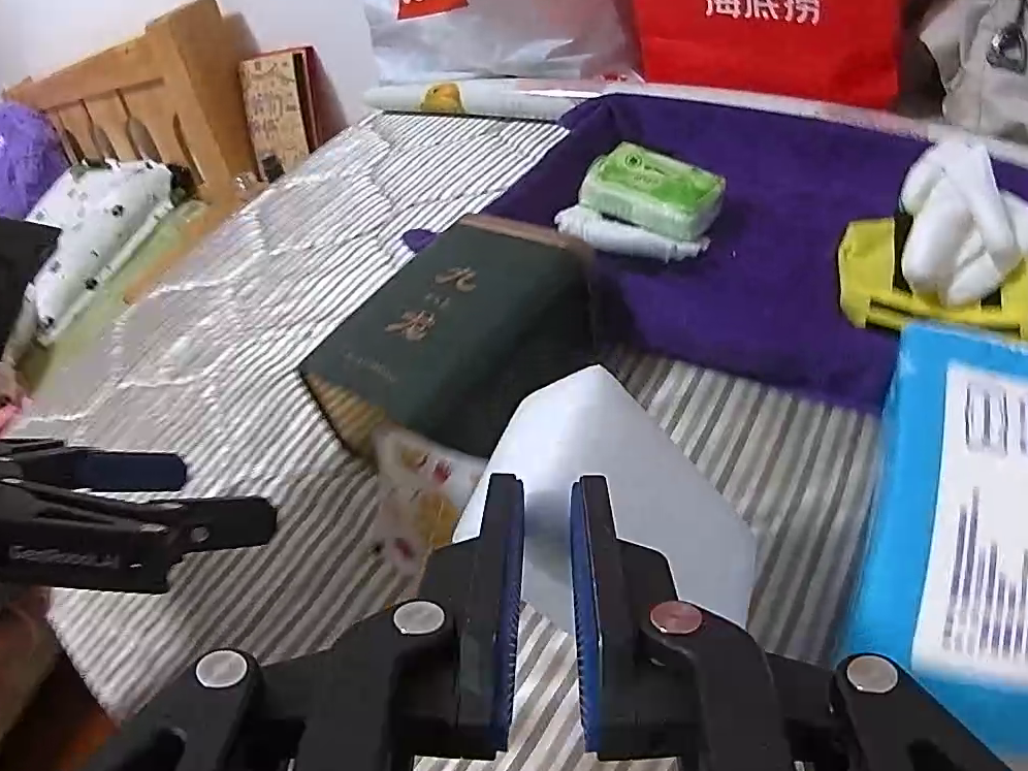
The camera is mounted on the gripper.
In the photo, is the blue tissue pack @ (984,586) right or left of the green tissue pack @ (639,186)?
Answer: Right.
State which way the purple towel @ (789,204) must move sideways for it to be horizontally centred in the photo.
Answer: Left.
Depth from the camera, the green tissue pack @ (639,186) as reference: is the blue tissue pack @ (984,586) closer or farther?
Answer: Closer.
